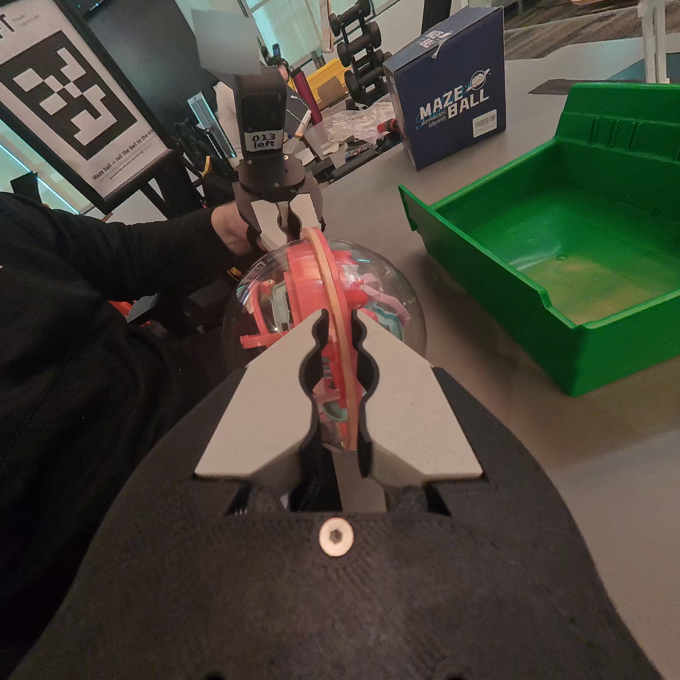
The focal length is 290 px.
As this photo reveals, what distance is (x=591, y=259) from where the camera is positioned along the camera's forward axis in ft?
0.930

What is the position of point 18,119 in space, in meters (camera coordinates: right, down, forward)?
(-0.568, -0.390, 0.504)

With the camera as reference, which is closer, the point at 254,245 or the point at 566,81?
the point at 254,245

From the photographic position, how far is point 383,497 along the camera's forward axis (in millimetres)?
232

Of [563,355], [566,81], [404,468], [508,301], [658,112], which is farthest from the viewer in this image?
[566,81]

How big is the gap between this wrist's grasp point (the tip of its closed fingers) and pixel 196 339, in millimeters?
454

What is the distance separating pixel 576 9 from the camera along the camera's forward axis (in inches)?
112.83

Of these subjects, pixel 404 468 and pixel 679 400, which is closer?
pixel 404 468

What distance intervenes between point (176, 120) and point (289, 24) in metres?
2.277

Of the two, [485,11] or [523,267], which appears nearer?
[523,267]

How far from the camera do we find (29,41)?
0.496 meters

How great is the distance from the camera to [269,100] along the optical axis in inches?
9.87

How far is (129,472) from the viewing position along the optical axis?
0.278m

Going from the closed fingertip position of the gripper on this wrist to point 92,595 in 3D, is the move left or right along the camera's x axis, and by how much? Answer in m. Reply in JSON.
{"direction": "left", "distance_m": 0.040}

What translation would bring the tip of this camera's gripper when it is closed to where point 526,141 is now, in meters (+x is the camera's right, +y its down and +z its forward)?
(0.309, -0.315, 0.322)

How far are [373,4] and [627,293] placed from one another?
5597 millimetres

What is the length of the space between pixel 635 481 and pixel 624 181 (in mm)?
302

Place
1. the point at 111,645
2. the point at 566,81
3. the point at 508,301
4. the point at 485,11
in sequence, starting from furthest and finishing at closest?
the point at 566,81 → the point at 485,11 → the point at 508,301 → the point at 111,645

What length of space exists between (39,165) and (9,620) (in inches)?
227.66

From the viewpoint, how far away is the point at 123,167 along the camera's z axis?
624 mm

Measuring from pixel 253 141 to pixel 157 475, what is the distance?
33.4 centimetres

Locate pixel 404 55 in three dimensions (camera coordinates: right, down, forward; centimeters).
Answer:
(11.6, -51.1, 51.3)

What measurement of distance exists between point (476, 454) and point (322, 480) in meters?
0.224

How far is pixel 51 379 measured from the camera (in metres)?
0.268

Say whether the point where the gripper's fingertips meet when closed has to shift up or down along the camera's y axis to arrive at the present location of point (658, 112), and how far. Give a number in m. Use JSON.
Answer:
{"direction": "up", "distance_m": 0.185}

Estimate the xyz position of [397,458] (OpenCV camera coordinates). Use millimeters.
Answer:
(14, 28, 67)

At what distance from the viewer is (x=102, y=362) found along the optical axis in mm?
308
